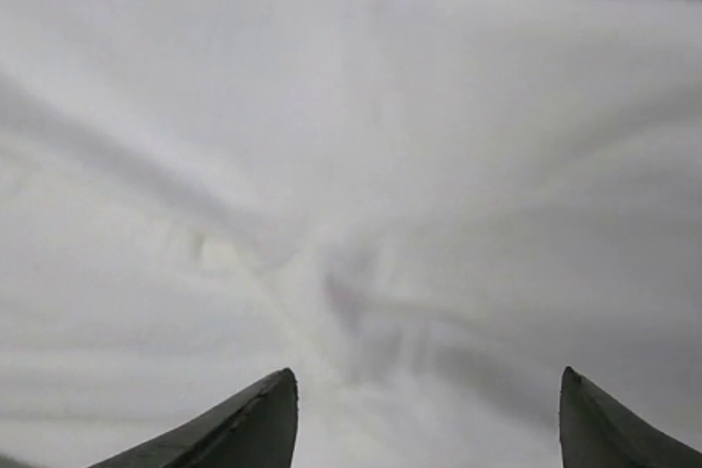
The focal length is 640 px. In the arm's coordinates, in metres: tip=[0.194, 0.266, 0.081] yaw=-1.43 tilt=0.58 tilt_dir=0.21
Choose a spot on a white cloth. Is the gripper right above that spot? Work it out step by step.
White cloth: at (419, 166)
Going straight down, the gripper lands at: (445, 303)
Gap right in the image ≈ -0.008 m
Gap up in the image ≈ 0.046 m
Image right, in the arm's axes = (cos(yaw), sin(yaw)) = (cos(-1.43), sin(-1.43)) = (0.140, -0.990)
Image up, in the arm's axes = (-sin(yaw), cos(yaw)) = (0.990, 0.140)
Move = gap right * image right + gap up * image up = -0.008 * (0.140, -0.990) + 0.046 * (0.990, 0.140) = (0.044, 0.014) m
New position = tip + move = (0.194, 0.266) + (0.044, 0.014) = (0.238, 0.280) m
Distance to move = sqrt(0.044^2 + 0.014^2) = 0.046 m
Lined up (within 0.02 m)? 0.046 >= 0.02, so no
